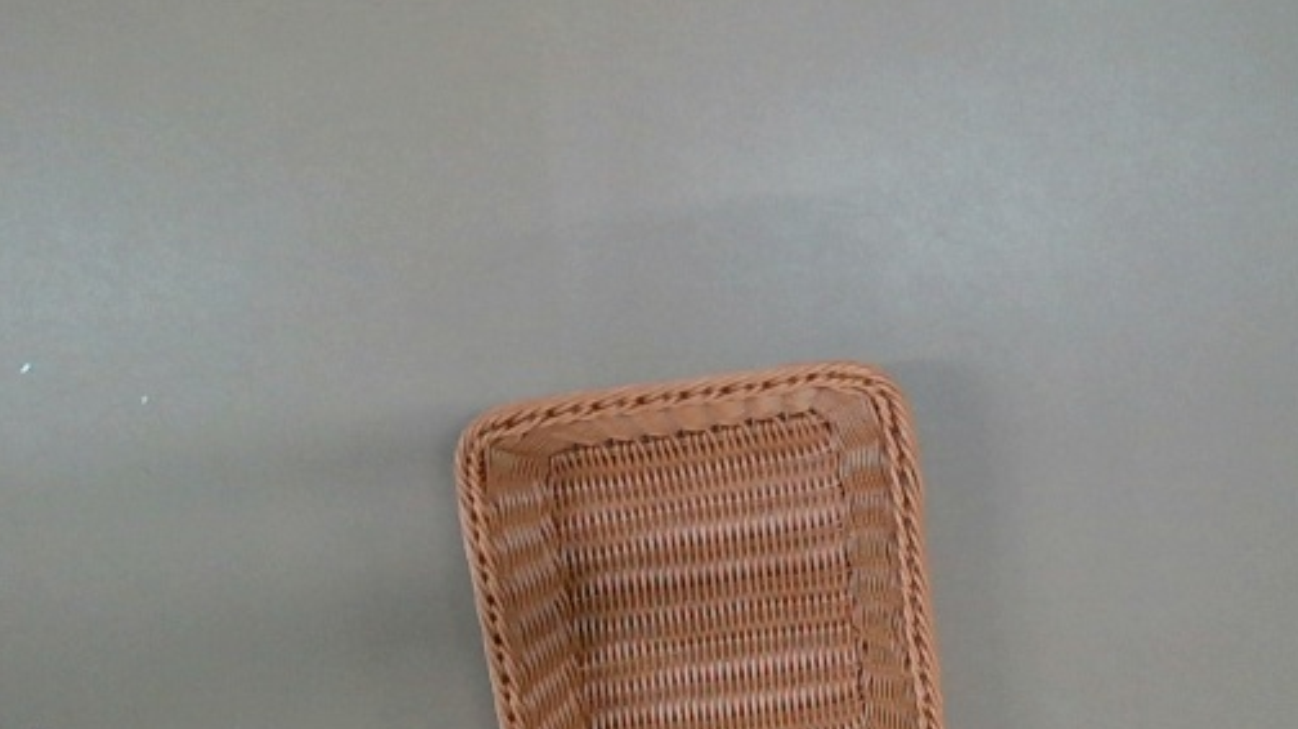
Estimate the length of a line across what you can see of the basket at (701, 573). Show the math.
True size ~ 24.0 cm
Edge pixels: (497, 700), (934, 645)
Apparent size = sqrt((934 - 497)**2 + (700 - 645)**2) = 440 px
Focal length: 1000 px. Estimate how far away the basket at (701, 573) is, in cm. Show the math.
Depth = focal length * true size / apparent size = 1000 * 24.0 / 440 = 54.5 cm
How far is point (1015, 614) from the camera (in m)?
0.603
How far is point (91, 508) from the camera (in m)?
0.584
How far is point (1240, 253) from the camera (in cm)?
57.3
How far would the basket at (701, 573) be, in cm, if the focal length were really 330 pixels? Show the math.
Depth = focal length * true size / apparent size = 330 * 24.0 / 440 = 18.0 cm
